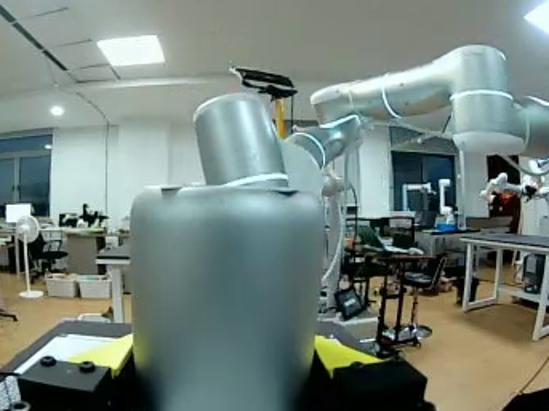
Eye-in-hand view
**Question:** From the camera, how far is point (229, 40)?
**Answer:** 2.96 meters.

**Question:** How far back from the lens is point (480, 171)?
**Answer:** 5.47 meters.

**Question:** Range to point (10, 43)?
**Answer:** 2.13 meters.

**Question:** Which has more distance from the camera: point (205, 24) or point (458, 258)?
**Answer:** Point (458, 258).

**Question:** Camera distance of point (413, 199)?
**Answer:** 5.41 meters.

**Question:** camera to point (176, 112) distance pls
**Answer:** 4.86 meters.

